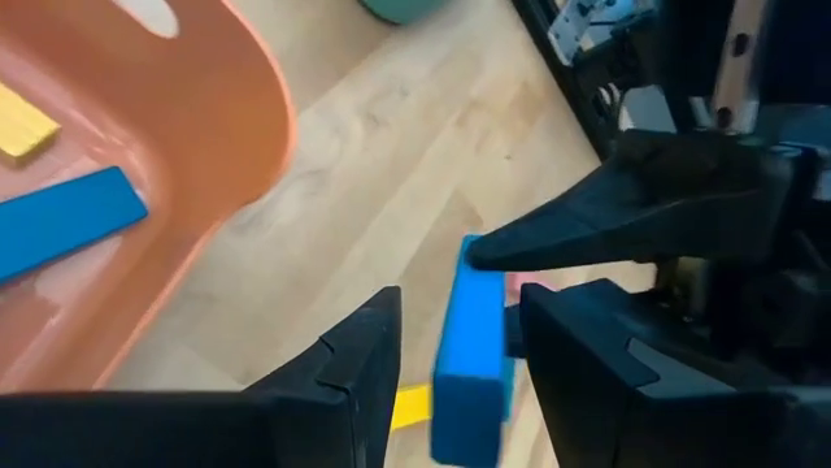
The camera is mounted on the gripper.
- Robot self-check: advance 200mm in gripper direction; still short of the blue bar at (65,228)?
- no
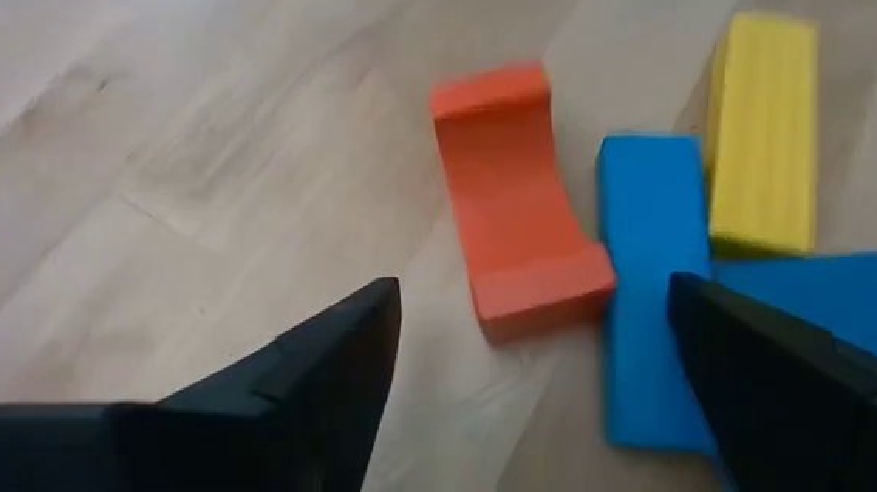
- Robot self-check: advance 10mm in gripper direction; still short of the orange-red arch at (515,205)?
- yes
